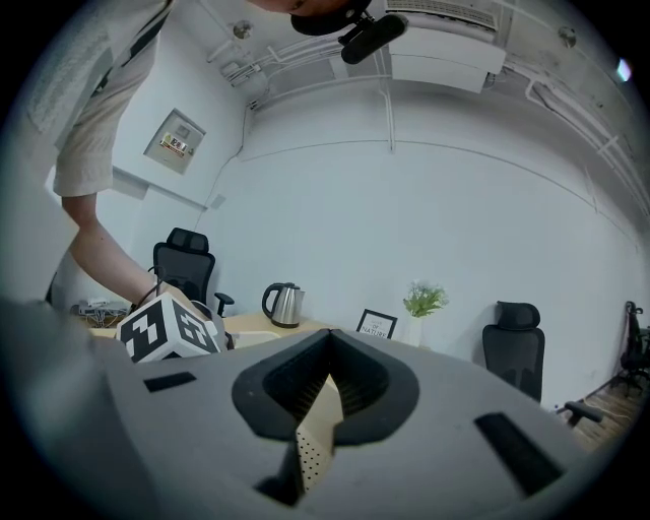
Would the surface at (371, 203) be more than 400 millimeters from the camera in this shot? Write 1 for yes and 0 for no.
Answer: 1
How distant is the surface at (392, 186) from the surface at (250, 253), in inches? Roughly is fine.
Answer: 48
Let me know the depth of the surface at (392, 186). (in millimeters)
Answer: 940
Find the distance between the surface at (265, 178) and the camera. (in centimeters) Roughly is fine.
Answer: 134
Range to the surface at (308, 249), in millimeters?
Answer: 1073
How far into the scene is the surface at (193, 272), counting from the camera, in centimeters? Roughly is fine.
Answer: 103
